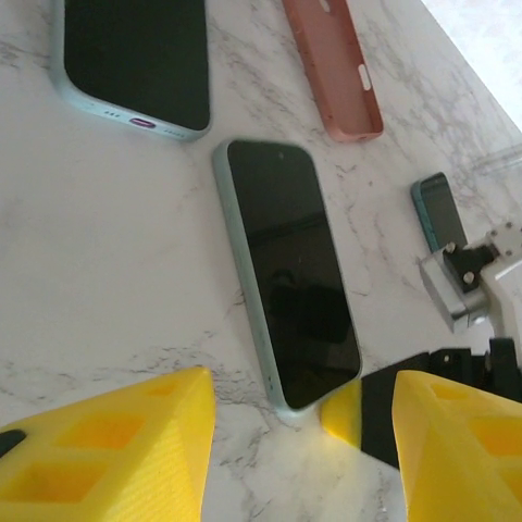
[request] With the picture turned half a revolution, where would the small teal-edged phone at <431, 195> lie relative to the gripper, right or left?
[reply] left
[request] If a spotlight crossed the photo starting at the right edge, would it light the small teal-edged phone at <431, 195> after or before lighting the centre?
[reply] before
